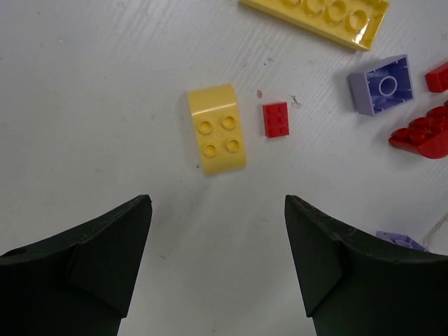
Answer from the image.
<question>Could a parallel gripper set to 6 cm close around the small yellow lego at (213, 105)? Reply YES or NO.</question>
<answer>YES</answer>
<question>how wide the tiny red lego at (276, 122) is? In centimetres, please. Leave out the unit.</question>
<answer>1.7</answer>
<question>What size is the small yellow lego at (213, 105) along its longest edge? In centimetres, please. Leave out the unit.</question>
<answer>5.9</answer>
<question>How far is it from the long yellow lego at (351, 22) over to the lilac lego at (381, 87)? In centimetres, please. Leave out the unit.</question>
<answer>4.9</answer>
